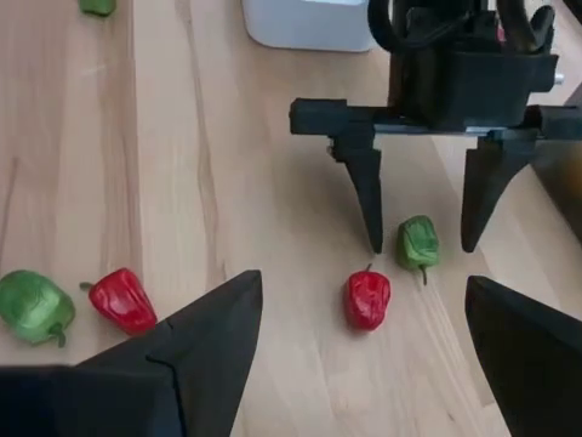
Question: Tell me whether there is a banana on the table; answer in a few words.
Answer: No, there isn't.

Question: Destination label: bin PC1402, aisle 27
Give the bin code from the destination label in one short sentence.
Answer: The bin code is PC1402.

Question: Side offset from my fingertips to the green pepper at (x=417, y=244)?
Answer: 4.7 cm to the right

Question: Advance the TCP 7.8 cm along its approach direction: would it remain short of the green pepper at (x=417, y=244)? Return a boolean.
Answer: true

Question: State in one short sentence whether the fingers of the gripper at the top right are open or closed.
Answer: The gripper's fingers are open.

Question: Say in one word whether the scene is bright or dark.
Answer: Bright

